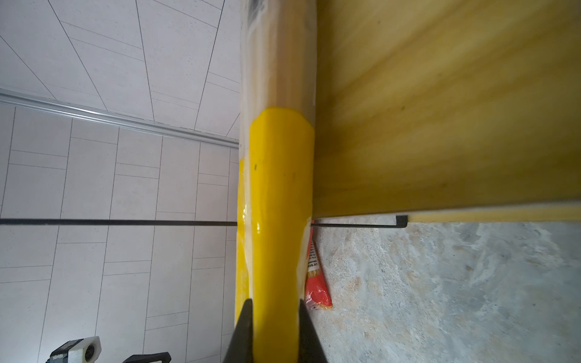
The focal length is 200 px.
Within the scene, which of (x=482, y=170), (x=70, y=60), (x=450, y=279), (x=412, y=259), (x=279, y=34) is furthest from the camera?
(x=70, y=60)

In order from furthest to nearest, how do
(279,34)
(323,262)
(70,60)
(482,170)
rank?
(70,60) > (323,262) > (279,34) > (482,170)

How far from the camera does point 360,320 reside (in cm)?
29.7

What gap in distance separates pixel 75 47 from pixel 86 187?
1.317ft

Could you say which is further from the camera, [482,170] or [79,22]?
[79,22]

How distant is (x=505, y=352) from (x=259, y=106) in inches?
10.60

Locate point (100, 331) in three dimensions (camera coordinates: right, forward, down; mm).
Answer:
(-572, 640, 409)

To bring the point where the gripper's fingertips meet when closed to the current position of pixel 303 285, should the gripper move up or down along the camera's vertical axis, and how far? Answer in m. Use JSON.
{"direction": "up", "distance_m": 0.022}

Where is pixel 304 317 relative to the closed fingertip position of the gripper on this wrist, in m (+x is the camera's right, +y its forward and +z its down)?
(0.007, -0.031, -0.014)

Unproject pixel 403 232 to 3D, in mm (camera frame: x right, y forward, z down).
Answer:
(152, 254, 46)

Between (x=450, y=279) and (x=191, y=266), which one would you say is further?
(x=191, y=266)

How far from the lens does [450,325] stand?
0.205 m

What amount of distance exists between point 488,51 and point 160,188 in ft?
2.818

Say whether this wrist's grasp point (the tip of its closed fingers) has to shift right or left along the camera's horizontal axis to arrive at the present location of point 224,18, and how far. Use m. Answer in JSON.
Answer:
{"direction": "left", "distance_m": 0.106}

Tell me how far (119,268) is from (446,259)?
0.866 meters

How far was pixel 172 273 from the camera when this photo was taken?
2.433 feet

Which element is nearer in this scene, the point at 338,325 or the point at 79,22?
the point at 338,325

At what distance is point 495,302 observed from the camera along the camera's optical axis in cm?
17.8

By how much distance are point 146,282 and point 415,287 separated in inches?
31.62

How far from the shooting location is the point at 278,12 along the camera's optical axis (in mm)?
69

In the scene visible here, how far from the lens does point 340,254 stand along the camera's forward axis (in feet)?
1.125

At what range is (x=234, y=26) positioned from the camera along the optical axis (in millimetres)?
395

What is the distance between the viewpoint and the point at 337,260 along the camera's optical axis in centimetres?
34.9

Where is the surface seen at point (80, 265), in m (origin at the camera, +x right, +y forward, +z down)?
(-0.628, 0.636, 0.212)

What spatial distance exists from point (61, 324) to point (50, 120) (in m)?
0.582

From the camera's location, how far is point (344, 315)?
1.062 feet

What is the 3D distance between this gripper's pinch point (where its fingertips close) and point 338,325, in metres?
0.298
